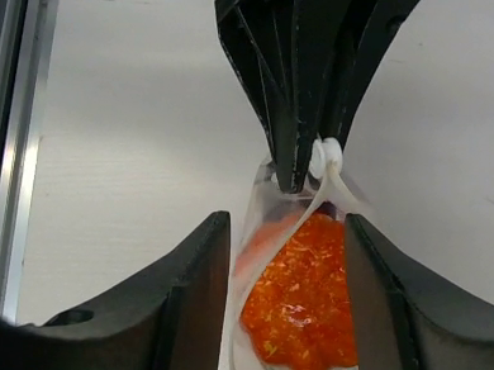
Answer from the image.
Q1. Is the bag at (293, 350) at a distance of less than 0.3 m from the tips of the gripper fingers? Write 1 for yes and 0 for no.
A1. 1

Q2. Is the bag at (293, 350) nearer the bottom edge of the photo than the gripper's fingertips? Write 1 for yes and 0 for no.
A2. 1

